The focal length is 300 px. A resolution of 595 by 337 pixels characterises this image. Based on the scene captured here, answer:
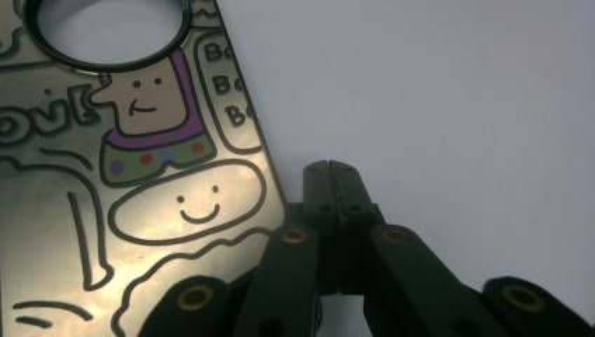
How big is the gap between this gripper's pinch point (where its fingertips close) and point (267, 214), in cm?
2.6

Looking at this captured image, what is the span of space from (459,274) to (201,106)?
11.4 cm

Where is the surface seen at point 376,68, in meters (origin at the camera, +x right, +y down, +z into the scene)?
(0.038, -0.047, 0.144)

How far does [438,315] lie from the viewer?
47 mm

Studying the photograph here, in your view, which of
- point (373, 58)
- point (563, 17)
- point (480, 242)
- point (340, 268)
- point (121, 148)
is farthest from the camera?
point (563, 17)

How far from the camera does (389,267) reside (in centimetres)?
5.9

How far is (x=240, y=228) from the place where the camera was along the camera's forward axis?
3.72 inches

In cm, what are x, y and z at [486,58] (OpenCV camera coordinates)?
(10.1, -5.9, 16.1)

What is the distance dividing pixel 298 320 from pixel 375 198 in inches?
3.11

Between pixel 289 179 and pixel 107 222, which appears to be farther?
pixel 289 179

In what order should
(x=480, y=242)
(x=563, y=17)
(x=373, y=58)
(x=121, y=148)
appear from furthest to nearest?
(x=563, y=17)
(x=373, y=58)
(x=480, y=242)
(x=121, y=148)

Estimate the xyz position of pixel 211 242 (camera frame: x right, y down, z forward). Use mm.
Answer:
(-26, 22, 91)

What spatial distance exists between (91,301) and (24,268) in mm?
20

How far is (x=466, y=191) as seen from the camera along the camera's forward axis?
12.8 centimetres

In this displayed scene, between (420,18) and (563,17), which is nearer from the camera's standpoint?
(420,18)

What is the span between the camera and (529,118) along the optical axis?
5.93 inches

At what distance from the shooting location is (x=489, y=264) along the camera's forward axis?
118 mm

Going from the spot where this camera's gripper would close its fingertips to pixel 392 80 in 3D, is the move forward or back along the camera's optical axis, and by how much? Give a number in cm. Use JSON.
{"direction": "forward", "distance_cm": 3.0}

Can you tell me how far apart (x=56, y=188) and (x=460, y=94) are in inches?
6.59

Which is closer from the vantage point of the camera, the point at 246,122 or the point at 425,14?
the point at 246,122

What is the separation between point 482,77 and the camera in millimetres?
155

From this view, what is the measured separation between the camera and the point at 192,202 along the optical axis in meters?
0.094

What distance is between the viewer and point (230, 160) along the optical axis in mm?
101

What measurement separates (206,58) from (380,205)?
0.087 meters

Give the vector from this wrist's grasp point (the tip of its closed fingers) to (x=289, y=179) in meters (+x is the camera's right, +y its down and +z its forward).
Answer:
(-0.013, -0.002, 0.002)

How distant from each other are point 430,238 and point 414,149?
3.8 centimetres

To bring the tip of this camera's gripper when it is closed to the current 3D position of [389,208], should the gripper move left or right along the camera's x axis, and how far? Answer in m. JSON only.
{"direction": "right", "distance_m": 0.025}
